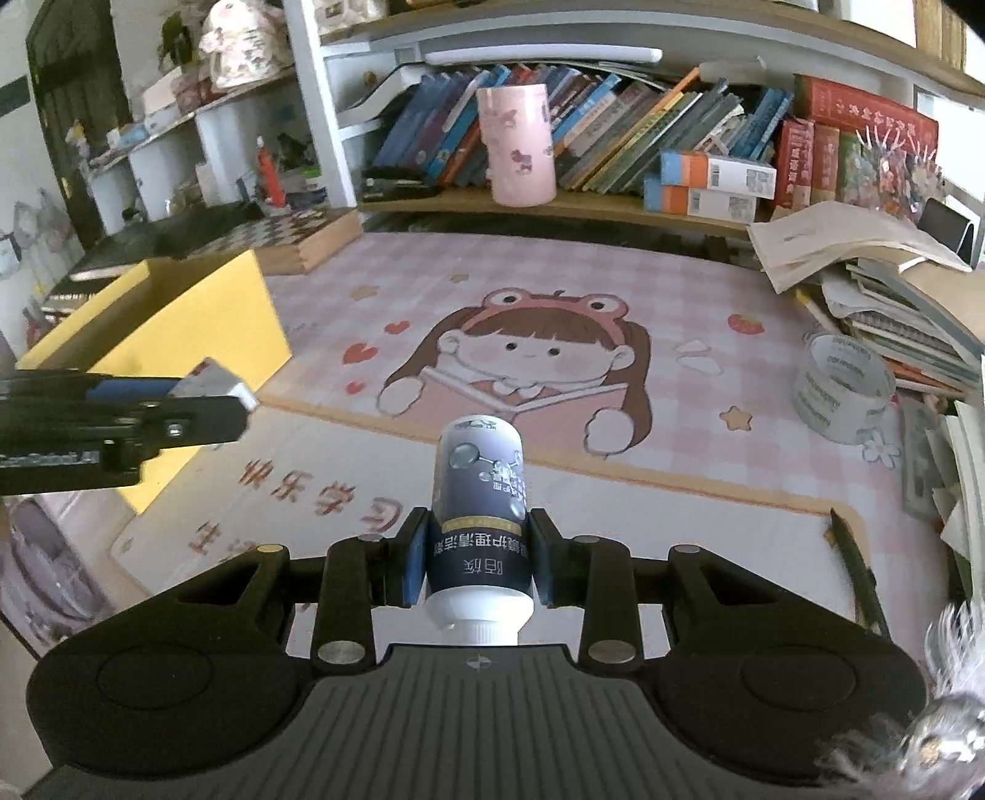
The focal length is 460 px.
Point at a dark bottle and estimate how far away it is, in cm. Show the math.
Pixel: (480, 510)
Edges: (428, 533), (526, 527)
Size in pixels = √((526 − 428)² + (533 − 527)²) = 98 px
True size ≈ 2.6 cm
Distance from the camera = focal length × true size / size in pixels = 460 × 2.6 / 98 = 12.2 cm
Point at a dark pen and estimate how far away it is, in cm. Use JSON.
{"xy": [856, 565], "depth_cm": 18.0}
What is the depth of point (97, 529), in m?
0.275
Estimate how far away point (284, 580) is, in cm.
7.9
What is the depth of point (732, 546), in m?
0.217
